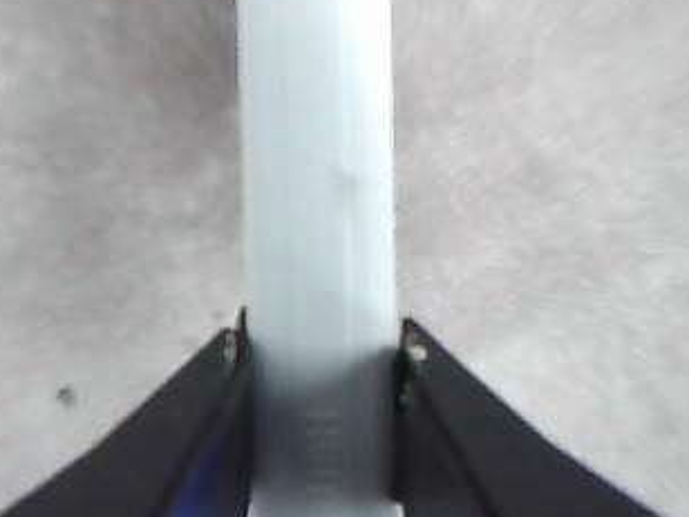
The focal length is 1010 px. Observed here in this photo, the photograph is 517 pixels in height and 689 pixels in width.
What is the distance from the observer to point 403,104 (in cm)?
27.7

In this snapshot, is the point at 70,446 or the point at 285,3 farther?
the point at 70,446

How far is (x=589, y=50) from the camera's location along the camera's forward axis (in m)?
0.285

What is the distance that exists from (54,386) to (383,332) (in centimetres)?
16.3

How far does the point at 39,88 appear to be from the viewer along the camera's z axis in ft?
0.877

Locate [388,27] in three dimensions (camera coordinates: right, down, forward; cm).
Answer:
(0.5, -2.6, 11.2)

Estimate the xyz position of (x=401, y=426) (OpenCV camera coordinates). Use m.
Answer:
(0.006, 0.019, 0.118)

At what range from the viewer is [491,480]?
0.300ft

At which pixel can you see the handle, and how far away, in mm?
(307, 59), 109 mm

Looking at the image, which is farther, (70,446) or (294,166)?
(70,446)

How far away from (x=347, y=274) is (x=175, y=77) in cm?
17.2

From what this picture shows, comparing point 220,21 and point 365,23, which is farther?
point 220,21

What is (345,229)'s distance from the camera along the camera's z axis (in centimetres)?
11.3

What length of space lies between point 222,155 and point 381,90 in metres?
0.163

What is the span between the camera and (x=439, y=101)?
0.278m

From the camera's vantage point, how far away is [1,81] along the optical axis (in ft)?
0.874

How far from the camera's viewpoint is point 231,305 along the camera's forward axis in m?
0.266

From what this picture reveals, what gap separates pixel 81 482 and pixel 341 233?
1.50 inches
